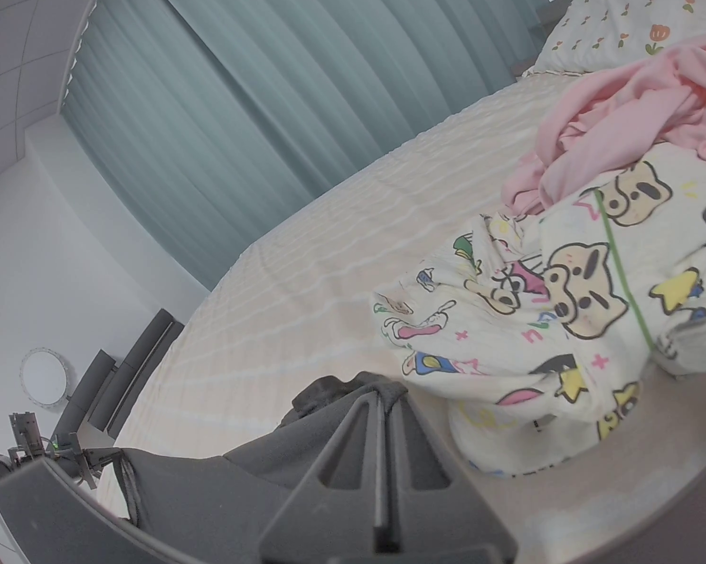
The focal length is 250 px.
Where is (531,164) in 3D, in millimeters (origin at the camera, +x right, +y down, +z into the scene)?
(178, -117, 191)

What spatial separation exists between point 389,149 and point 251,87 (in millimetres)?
842

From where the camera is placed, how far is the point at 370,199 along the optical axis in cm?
56.4

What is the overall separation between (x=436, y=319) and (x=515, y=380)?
6.2 cm

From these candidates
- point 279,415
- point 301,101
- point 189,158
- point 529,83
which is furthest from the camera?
point 189,158

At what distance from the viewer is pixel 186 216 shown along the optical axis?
1768 mm

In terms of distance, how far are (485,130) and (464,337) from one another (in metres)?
0.532

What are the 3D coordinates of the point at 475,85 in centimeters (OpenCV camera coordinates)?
(56.9, -94.6, 88.1)

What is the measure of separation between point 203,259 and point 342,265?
2.181 meters

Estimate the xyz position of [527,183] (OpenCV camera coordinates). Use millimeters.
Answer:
(169, -96, 193)

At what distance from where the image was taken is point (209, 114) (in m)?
1.193

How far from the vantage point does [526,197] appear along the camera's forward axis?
19.2cm

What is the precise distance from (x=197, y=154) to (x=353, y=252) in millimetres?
1651

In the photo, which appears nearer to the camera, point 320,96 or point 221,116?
point 320,96

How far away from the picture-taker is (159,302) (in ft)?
6.495

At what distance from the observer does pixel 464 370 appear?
124 mm

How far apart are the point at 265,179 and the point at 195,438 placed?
1.458 meters

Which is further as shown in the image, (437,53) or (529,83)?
(437,53)

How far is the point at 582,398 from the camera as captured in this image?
7.6cm

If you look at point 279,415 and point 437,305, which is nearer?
point 437,305

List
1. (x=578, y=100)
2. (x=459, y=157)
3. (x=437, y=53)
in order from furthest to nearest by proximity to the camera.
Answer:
1. (x=437, y=53)
2. (x=459, y=157)
3. (x=578, y=100)

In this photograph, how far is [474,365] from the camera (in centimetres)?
11.6

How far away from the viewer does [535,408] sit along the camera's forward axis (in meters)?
0.095
